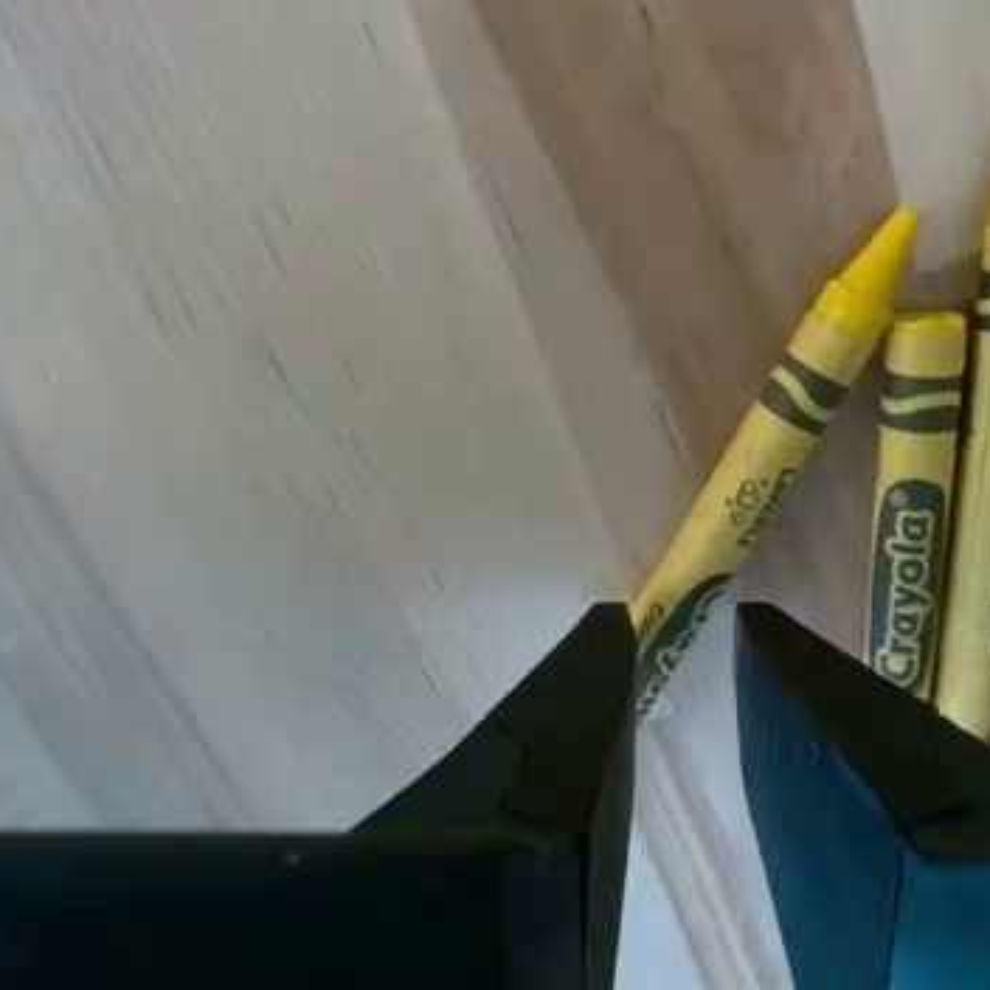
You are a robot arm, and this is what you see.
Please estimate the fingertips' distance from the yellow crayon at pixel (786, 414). about 30 millimetres
